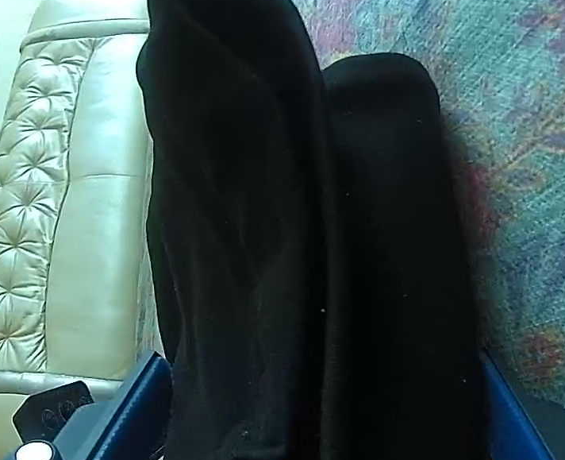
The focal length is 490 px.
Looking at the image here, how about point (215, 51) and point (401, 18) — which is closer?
point (215, 51)

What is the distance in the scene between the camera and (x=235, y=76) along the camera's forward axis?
11.2 cm

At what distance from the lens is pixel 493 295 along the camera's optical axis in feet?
0.379

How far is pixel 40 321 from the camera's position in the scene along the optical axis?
1286mm

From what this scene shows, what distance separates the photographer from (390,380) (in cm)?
10.4

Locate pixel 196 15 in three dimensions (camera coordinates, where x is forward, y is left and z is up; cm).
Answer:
(11.0, 2.2, 5.2)

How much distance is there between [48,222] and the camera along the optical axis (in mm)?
1418

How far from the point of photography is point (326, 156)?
10.6 centimetres

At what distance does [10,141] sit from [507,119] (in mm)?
1776

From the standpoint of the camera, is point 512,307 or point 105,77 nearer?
point 512,307

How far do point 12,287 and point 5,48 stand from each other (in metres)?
1.237

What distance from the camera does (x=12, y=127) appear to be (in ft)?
5.082

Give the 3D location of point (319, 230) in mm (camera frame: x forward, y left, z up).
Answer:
(106, -8, 0)

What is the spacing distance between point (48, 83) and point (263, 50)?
1806 millimetres

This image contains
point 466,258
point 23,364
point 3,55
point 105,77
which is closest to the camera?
point 466,258

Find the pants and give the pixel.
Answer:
(313, 311)

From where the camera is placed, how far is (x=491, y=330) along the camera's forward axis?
11.5 centimetres
